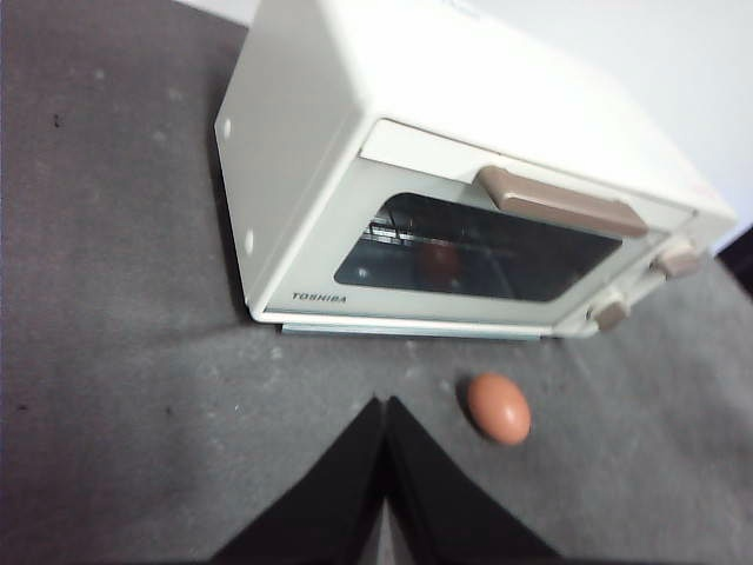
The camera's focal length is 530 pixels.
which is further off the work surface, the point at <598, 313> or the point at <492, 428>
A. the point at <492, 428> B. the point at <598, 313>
B
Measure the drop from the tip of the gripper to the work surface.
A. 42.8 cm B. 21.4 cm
B
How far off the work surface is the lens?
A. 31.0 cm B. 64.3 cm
A
